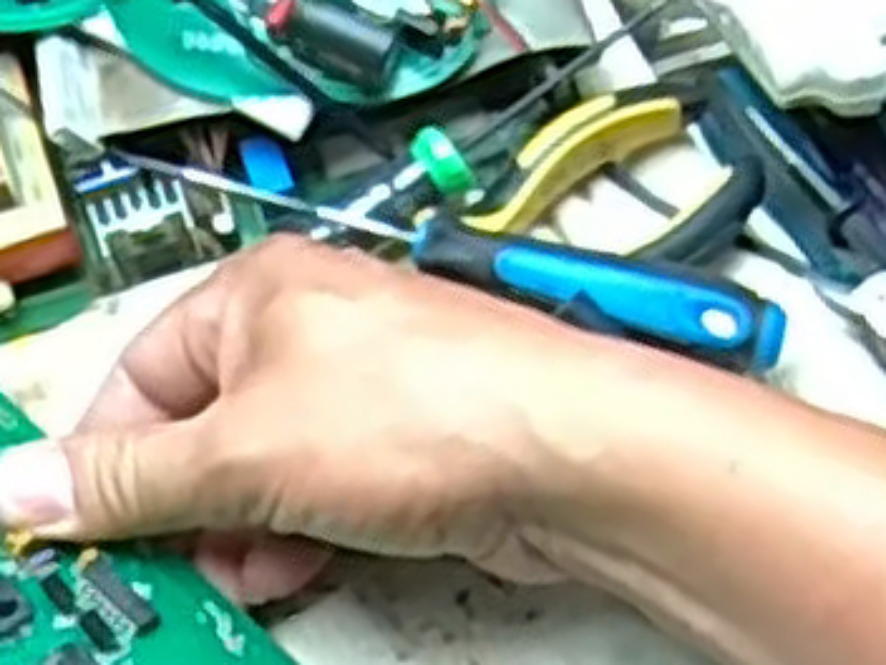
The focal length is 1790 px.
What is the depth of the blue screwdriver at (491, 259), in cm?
44.7
